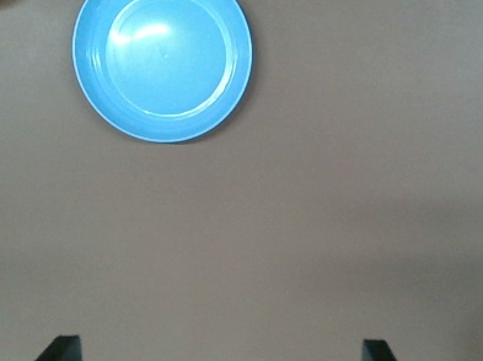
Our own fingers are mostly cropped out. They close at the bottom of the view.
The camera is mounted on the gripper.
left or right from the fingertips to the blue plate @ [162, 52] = left
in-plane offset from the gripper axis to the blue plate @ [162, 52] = left by 9.4 centimeters and up by 15.8 centimeters
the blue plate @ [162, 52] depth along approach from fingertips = 40.1 centimeters
